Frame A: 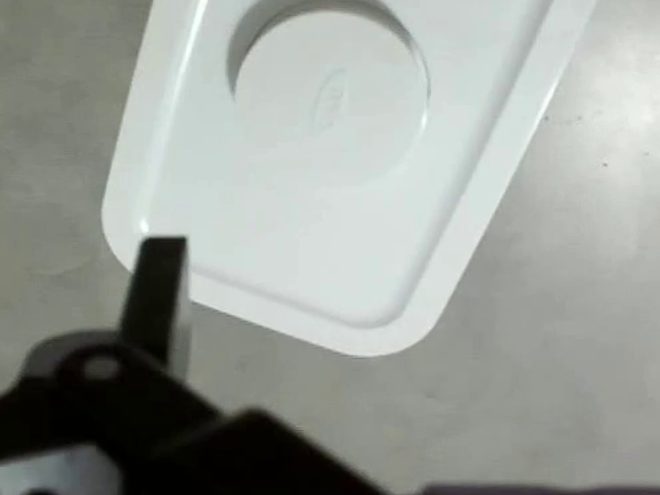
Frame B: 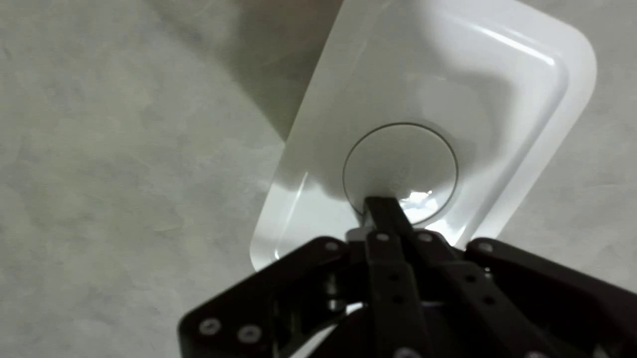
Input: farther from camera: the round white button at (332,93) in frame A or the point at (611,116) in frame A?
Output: the point at (611,116) in frame A
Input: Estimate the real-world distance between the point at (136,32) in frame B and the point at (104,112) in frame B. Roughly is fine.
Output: roughly 3 in
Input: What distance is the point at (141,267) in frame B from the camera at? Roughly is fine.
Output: roughly 16 in
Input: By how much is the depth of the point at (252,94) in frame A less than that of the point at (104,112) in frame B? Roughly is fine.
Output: 3 in
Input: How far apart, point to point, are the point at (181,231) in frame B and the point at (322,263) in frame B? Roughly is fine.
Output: roughly 12 in
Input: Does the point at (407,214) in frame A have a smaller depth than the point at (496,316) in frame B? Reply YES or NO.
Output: NO
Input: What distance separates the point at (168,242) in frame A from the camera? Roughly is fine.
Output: roughly 6 in
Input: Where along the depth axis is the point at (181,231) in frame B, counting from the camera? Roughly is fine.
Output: roughly 15 in
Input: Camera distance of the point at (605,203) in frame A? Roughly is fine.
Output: roughly 18 in
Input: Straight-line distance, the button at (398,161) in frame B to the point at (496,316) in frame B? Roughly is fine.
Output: roughly 4 in
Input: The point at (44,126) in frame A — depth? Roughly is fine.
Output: roughly 18 in
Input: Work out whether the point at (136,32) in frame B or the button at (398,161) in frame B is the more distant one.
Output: the point at (136,32) in frame B
